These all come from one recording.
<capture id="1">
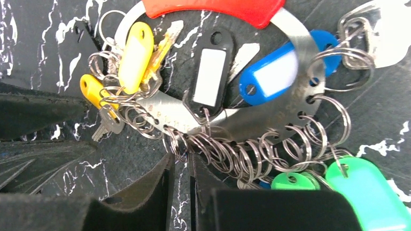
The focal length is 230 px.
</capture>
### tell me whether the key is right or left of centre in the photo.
left

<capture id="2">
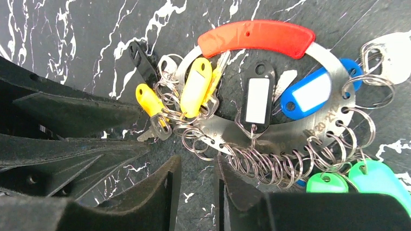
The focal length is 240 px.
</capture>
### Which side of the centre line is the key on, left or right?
right

